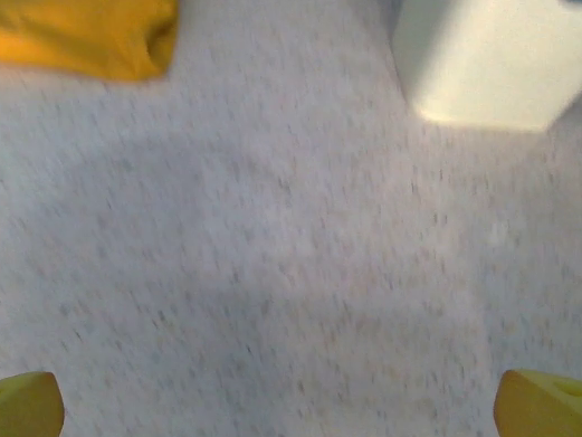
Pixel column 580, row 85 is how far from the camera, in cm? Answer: Looks like 30.3cm.
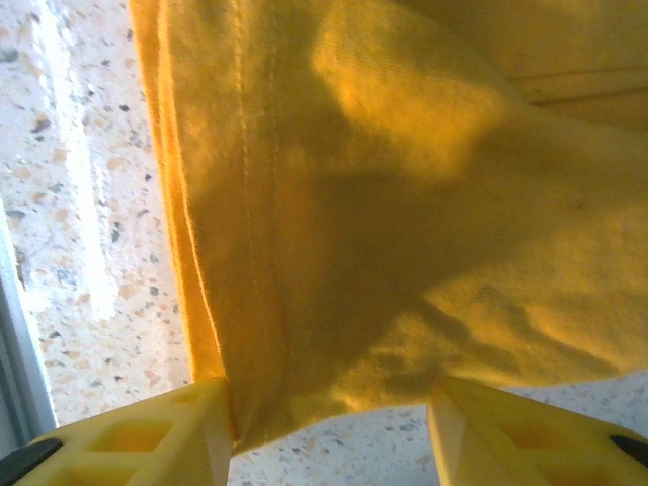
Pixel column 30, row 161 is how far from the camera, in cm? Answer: Looks like 8.4cm.
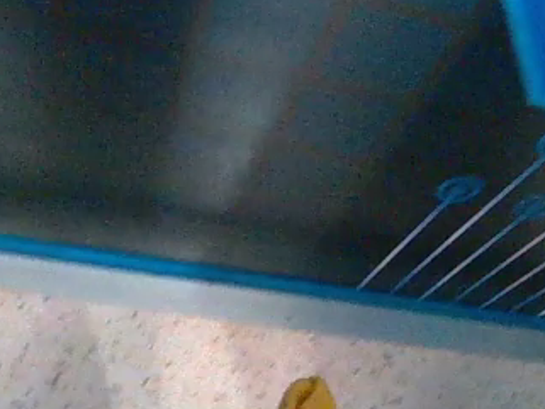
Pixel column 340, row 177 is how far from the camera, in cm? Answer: Looks like 25.9cm.
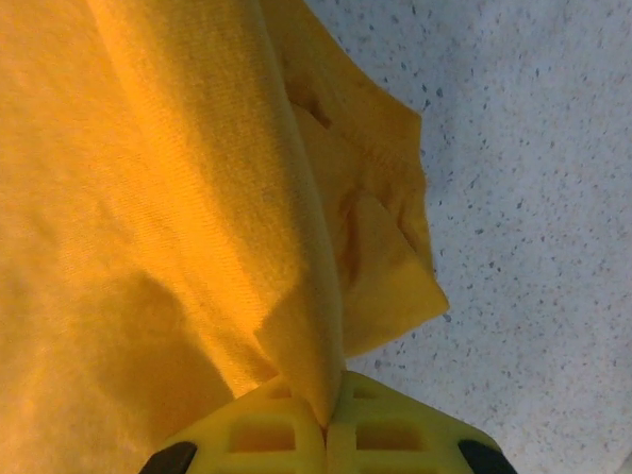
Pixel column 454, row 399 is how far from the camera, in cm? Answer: Looks like 21.4cm.
